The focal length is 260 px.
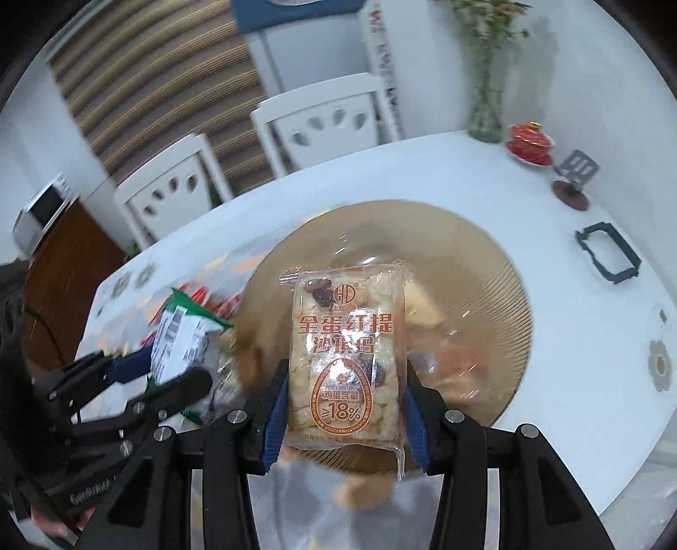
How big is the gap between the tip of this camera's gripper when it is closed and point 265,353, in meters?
0.139

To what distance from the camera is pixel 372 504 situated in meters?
0.181

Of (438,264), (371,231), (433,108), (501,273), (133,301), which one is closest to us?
(501,273)

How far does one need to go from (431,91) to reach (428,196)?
36.6cm

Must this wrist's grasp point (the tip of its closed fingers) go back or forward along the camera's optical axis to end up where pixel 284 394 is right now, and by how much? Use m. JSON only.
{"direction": "back", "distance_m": 0.032}

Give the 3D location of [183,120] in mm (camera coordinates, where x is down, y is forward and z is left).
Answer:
(-1129, 1128, 990)

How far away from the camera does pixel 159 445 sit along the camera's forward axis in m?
0.056

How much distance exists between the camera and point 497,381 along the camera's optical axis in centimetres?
16.5

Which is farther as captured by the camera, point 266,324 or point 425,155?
point 425,155

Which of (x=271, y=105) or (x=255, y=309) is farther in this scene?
(x=271, y=105)

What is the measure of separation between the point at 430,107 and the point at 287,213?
48.6 cm

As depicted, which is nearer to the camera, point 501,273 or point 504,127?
point 501,273

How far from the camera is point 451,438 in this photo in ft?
0.221

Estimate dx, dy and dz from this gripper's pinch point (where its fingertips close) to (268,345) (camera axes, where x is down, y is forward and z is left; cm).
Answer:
(0.9, 12.5, 7.3)

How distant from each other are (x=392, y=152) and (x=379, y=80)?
0.908ft

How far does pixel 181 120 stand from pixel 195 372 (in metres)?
1.791

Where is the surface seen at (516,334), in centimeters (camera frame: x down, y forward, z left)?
(2.8, 17.4, -14.2)

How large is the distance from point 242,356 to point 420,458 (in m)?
0.193

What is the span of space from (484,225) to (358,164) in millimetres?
299

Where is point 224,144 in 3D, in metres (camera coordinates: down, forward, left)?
(-1.023, 1.367, 0.765)

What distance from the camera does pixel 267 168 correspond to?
5.228ft

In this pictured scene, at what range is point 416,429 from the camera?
0.262ft

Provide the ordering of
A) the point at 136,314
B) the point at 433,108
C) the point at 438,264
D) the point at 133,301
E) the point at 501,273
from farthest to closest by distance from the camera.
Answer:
the point at 433,108
the point at 133,301
the point at 136,314
the point at 438,264
the point at 501,273

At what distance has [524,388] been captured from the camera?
20.9 cm

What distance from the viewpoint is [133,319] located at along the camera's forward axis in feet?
1.263

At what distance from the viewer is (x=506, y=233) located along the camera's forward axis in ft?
1.063

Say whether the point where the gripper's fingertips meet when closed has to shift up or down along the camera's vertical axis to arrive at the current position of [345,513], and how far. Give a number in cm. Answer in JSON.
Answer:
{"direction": "down", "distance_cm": 16.0}
